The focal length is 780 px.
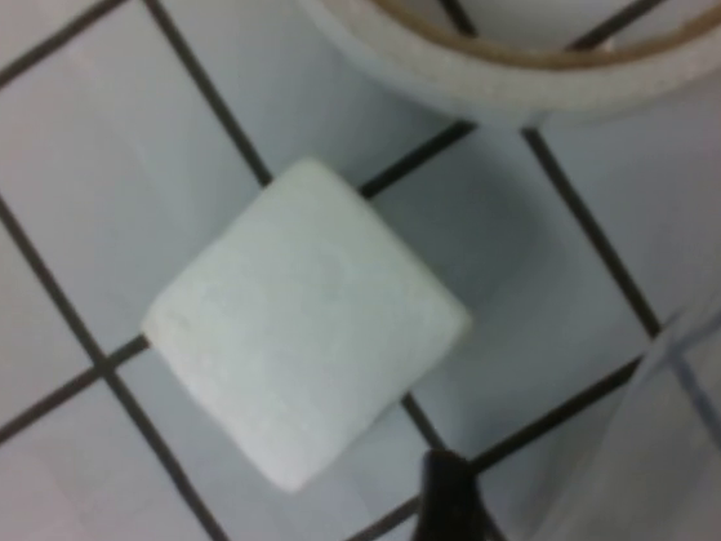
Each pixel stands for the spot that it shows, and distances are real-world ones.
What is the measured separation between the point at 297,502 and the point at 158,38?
3.73 inches

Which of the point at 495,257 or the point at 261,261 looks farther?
the point at 495,257

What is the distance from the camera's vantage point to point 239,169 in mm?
152

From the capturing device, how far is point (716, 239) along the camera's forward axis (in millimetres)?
151

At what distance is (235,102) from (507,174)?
2.14 inches

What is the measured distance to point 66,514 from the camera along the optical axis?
0.505ft

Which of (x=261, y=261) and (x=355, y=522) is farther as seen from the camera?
(x=355, y=522)

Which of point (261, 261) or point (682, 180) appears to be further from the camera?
point (682, 180)

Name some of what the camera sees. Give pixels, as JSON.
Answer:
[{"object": "blurry clear tube", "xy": [658, 465]}]

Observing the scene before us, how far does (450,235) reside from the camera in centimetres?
15.2

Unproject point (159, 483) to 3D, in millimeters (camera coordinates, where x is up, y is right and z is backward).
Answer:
(-42, -40, -153)

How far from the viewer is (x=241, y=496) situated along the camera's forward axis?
0.153 m

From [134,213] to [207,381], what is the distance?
48mm

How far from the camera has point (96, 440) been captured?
0.503 ft

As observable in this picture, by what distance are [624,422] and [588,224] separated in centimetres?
3.9

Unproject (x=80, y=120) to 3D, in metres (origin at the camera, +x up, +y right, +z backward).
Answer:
(0.029, -0.055, -0.152)

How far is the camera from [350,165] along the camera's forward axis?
0.152 metres

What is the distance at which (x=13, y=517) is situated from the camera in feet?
0.504
